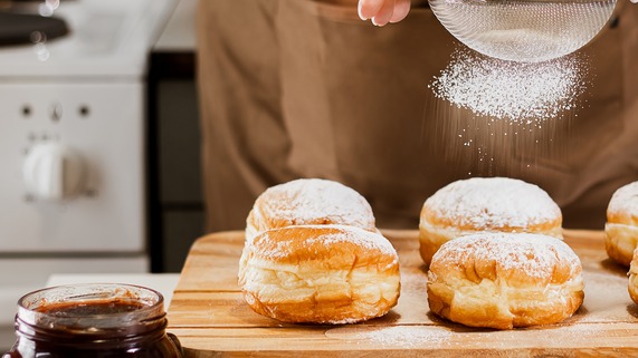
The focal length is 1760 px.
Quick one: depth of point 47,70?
Around 1.71 m
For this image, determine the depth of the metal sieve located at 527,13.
Around 1.23 m
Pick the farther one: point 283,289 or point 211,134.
Point 211,134
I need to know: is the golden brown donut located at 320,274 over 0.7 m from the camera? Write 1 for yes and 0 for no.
1
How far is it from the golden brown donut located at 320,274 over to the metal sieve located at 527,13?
Around 0.24 m
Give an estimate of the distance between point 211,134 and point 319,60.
Around 0.21 m
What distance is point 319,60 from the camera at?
Around 1.53 m
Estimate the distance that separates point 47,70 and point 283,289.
Around 0.64 m
